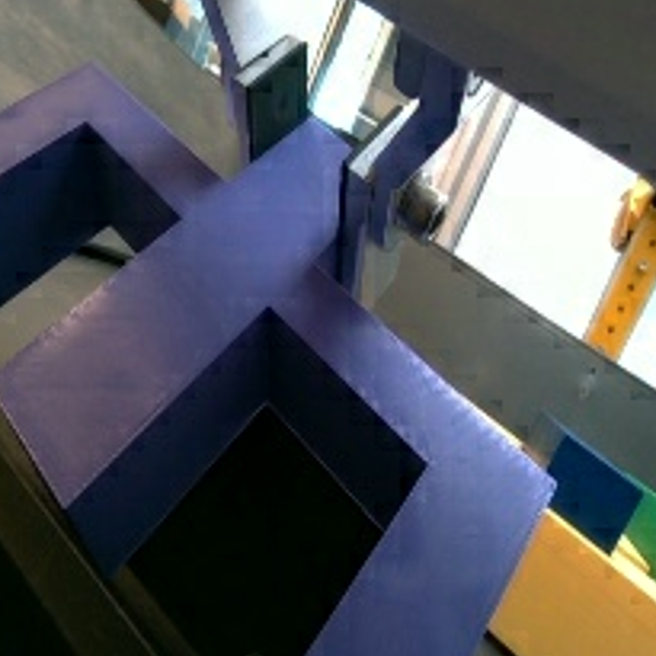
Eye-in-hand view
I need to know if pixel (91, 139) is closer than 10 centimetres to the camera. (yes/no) No
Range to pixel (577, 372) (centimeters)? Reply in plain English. Measured from the camera, pixel (577, 372) is 51.8 centimetres away.
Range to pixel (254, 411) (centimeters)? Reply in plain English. Relative to the camera, pixel (254, 411) sits at a depth of 17.0 centimetres.
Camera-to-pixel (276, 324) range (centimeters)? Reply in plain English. The depth at pixel (276, 324) is 15.4 centimetres.
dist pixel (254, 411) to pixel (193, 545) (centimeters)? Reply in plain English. distance from pixel (254, 411) to pixel (193, 545) is roughly 4.1 centimetres
